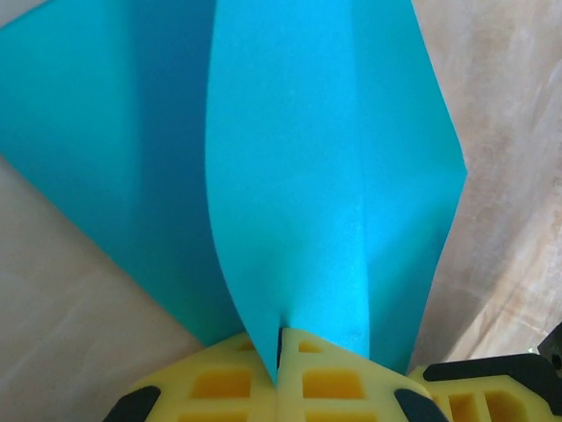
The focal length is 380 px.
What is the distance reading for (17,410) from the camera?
6.1cm

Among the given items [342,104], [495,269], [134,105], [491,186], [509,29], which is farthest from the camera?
[495,269]

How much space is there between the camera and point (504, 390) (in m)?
0.12

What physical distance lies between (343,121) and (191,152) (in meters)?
0.04

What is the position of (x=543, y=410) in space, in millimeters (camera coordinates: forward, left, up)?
(112, -78, -59)

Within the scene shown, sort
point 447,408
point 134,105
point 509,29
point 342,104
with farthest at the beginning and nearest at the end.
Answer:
point 509,29 > point 447,408 > point 342,104 > point 134,105

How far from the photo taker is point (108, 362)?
0.07m

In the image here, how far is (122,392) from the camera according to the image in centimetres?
7.3

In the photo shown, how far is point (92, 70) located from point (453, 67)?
113 mm

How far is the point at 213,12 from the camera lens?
2.51 inches

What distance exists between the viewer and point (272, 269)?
0.09m

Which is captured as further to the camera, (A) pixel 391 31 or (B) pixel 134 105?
(A) pixel 391 31

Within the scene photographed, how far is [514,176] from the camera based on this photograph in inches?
7.13

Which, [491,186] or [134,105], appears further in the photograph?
[491,186]

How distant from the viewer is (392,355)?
0.454 feet

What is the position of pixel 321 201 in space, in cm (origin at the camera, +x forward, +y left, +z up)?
(9.2, -1.0, 0.2)

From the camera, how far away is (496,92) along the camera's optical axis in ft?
0.49

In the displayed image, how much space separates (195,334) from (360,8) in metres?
0.08

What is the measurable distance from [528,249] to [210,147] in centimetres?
22.2

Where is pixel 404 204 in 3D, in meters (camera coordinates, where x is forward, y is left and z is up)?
(0.118, -0.039, 0.002)

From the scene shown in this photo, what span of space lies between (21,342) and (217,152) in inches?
1.80

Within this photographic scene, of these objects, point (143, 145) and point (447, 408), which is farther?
point (447, 408)

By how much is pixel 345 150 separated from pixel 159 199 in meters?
0.05
